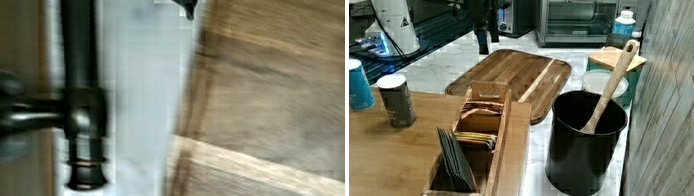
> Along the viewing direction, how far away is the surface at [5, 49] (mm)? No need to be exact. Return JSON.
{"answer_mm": 302}
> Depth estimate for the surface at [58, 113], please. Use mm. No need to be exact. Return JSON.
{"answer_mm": 277}
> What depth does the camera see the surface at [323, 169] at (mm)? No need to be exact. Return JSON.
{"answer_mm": 317}
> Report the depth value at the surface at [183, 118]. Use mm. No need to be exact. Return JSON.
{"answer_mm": 333}
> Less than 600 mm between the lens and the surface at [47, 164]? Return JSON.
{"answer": true}
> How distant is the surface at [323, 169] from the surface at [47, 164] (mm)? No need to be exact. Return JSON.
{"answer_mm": 186}
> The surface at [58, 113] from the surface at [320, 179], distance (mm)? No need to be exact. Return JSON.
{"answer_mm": 170}
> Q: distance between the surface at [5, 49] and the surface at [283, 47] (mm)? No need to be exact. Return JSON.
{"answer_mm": 171}
